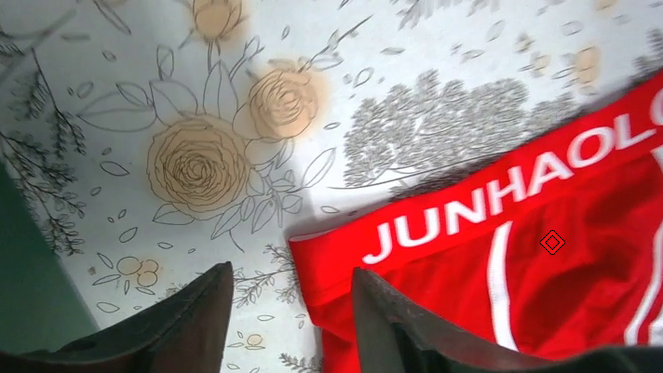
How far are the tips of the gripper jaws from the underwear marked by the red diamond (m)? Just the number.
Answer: 0.155
